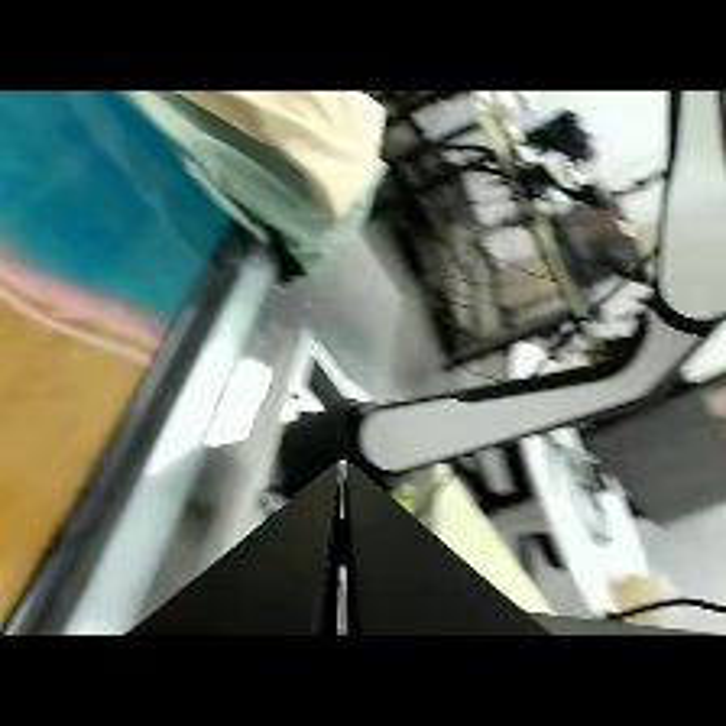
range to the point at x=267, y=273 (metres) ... 0.865
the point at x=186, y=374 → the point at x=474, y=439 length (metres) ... 0.253
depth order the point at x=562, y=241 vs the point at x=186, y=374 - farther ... point at x=562, y=241
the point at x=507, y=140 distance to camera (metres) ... 2.892
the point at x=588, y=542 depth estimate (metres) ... 1.740
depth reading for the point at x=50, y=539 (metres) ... 0.507
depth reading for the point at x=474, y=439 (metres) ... 0.651
